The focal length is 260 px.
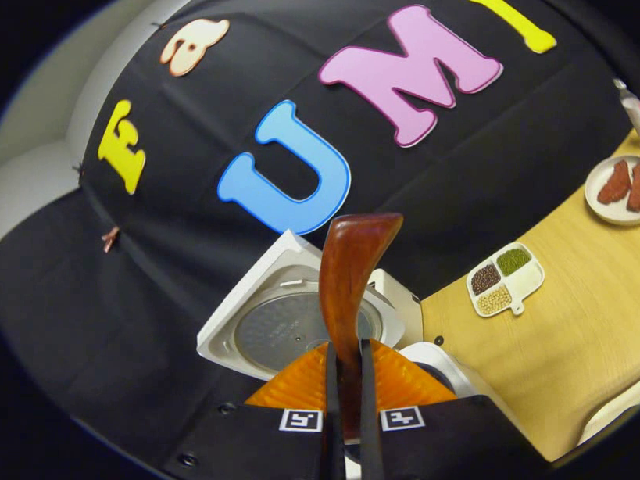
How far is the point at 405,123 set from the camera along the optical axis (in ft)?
1.508

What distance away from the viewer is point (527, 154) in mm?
403

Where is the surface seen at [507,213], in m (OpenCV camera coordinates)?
(0.459, -0.072, 0.489)

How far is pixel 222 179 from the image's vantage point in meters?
0.593

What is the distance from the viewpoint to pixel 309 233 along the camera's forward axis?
62.8 centimetres

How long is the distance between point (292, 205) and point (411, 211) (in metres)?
0.283

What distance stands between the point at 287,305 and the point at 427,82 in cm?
54.6

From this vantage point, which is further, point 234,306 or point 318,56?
point 318,56

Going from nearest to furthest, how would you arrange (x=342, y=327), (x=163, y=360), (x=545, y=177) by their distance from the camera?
(x=342, y=327) → (x=545, y=177) → (x=163, y=360)

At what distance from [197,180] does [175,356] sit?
762 millimetres

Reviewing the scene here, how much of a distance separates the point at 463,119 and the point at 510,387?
0.593 metres

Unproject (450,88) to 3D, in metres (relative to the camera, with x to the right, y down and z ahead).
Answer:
(0.272, -0.371, 0.391)

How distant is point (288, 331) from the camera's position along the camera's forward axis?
28.9 cm

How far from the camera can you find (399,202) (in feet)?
1.811

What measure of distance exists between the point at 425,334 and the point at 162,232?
77.8cm

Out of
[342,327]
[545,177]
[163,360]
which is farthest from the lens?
[163,360]

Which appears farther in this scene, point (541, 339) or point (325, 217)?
point (325, 217)

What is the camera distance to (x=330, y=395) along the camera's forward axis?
3.11 inches

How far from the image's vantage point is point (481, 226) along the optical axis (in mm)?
525

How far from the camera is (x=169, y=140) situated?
1.857 ft

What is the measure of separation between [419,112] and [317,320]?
49.4 centimetres

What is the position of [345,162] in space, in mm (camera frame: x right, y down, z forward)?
(55, -197, 536)

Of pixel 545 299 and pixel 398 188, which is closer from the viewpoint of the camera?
pixel 545 299
